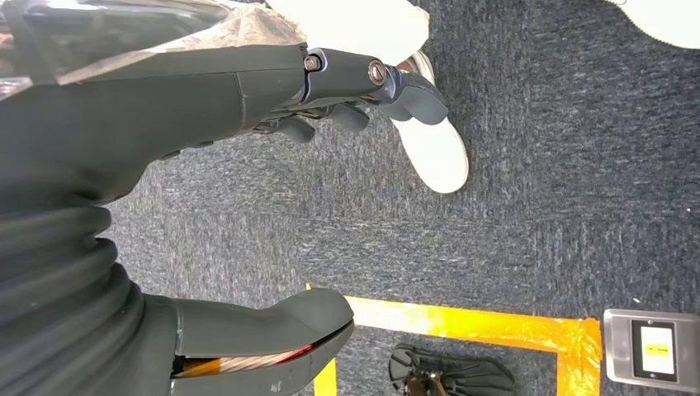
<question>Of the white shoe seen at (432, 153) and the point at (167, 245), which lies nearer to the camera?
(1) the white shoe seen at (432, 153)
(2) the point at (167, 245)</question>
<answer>1</answer>
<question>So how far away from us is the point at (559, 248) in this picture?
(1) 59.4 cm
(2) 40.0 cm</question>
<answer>1</answer>
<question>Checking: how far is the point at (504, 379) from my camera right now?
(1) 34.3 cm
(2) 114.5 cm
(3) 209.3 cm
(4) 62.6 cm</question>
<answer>4</answer>
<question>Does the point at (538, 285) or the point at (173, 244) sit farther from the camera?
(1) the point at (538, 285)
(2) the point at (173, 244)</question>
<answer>2</answer>
